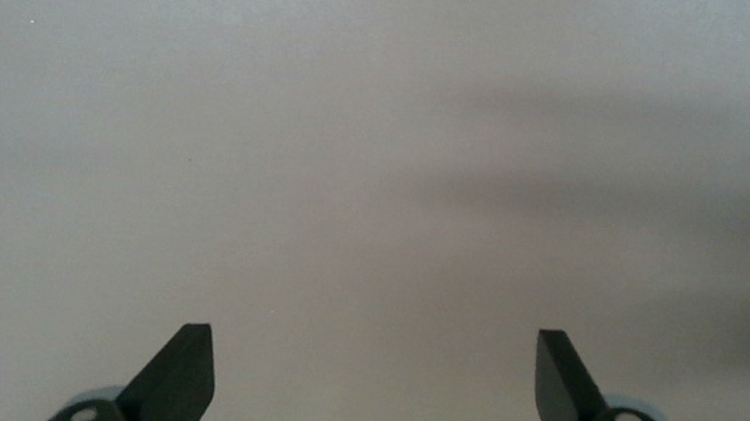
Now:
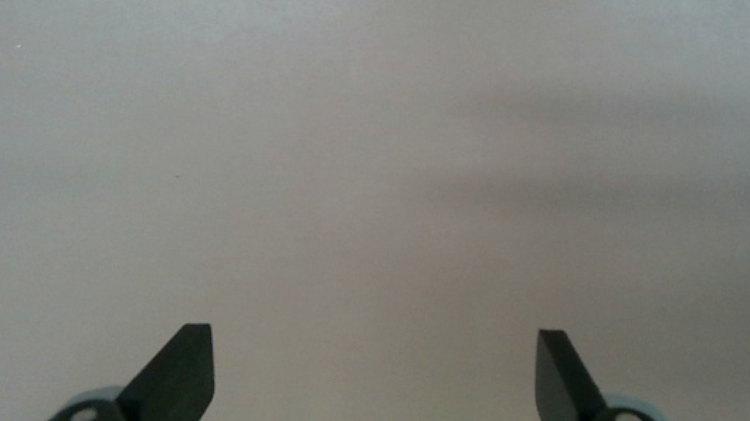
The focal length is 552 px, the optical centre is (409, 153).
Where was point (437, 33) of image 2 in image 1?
[460, 22]
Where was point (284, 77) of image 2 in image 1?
[302, 62]
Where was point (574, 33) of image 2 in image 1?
[599, 27]
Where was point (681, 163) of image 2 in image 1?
[700, 163]
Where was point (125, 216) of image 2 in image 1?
[135, 198]
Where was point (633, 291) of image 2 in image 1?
[645, 290]
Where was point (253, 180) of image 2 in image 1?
[266, 166]
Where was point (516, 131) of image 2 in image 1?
[536, 124]
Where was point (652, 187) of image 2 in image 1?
[670, 186]
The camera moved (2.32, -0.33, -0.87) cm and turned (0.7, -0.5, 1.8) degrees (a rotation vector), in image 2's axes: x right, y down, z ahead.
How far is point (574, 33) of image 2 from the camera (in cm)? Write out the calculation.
Match in image 1: (599, 27)
Lens distortion: small
Without the rotation = (599, 27) rotated by (-0.7, 0.5, -1.8) degrees = (600, 28)
Shift in x = 600 - 574 = 26 px
Pixels from centre = 600 - 409 = 191 px
Depth = (focal length * move right - pixels from centre * move ahead) / shift = (552 * 2.32 - 191 * (-0.87)) / 26 = (1280.64 - (-166.17)) / 26 = 1446.81 / 26 = 55.6 cm
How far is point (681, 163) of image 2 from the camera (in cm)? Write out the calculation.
Match in image 1: (700, 163)
Lens distortion: small
Without the rotation = (700, 163) rotated by (-0.7, 0.5, -1.8) degrees = (707, 161)
Shift in x = 707 - 681 = 26 px
Pixels from centre = 707 - 409 = 298 px
Depth = (focal length * move right - pixels from centre * move ahead) / shift = (552 * 2.32 - 298 * (-0.87)) / 26 = (1280.64 - (-259.26)) / 26 = 1539.9 / 26 = 59.2 cm
